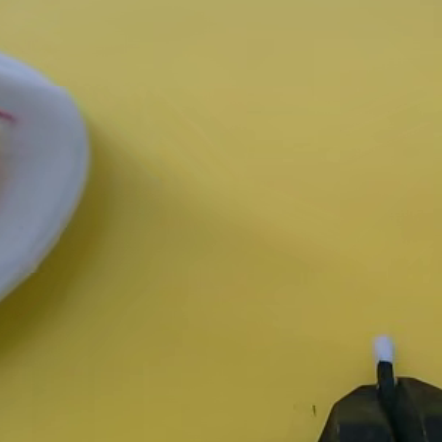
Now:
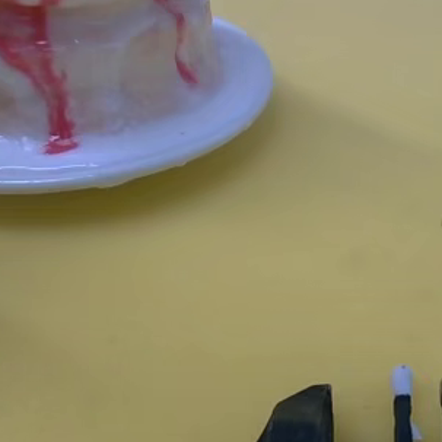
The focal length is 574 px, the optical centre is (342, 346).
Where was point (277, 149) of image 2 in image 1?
[96, 279]
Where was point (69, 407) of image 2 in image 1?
out of view
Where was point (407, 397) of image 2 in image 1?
moved
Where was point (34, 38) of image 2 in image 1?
out of view
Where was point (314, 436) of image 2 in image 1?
on the gripper
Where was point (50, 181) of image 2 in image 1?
out of view
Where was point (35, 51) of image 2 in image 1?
out of view
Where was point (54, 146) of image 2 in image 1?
out of view
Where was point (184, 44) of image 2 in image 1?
out of view
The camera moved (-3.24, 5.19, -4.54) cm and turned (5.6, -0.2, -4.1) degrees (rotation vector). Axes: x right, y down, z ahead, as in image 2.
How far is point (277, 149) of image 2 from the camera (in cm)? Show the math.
Same point in image 1: (96, 279)
Lens distortion: small
With the camera's turn undone = (96, 279) rotated by (-5.6, 0.2, 4.1) degrees = (104, 318)
Parallax in x = 104 - 277 = -173 px
Pixels from centre = 104 - 342 = -238 px
Depth = (focal length · move right - pixels from centre · move ahead) / parallax = (574 · (-3.24) - (-238) · (-4.54)) / (-173) = (-1859.76 - 1080.52) / (-173) = -2940.28 / (-173) = 17.0 cm
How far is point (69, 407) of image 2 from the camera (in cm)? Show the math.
Same point in image 1: out of view, so can't triangulate
Estimated depth ≈ 10.0 cm
